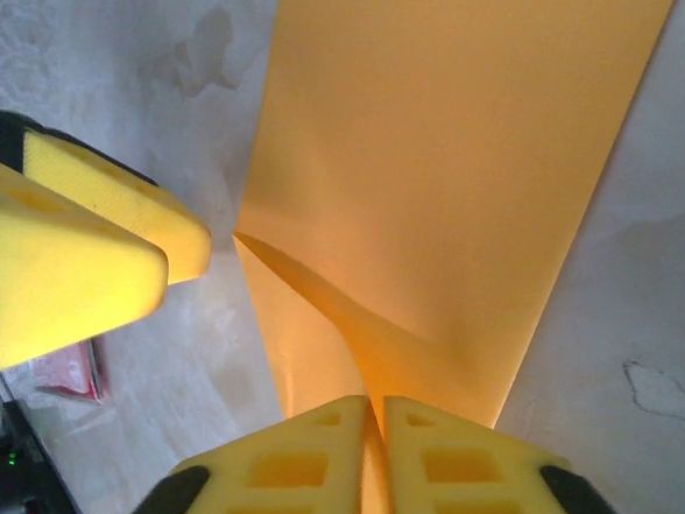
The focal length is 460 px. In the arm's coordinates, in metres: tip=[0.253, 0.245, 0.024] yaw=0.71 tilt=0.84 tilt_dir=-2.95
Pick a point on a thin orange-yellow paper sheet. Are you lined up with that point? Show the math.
Thin orange-yellow paper sheet: at (446, 100)
Where the gripper would land, going straight down: (419, 398)
Offset right in the picture ≈ 0.007 m
Offset up in the picture ≈ 0.065 m
Picture right, in the arm's axes = (cos(yaw), sin(yaw)) = (cos(0.71), sin(0.71)) = (0.758, 0.652)
Picture up, in the arm's axes = (-sin(yaw), cos(yaw)) = (-0.652, 0.758)
Move = offset right × picture right + offset up × picture up = 0.007 × (0.758, 0.652) + 0.065 × (-0.652, 0.758) = (-0.037, 0.054) m
New position = tip + move = (0.253, 0.245) + (-0.037, 0.054) = (0.216, 0.299) m
Distance to move = √((-0.037)² + 0.054²) = 0.065 m
Lined up (within 0.02 m)? 0.065 ≥ 0.02, so no
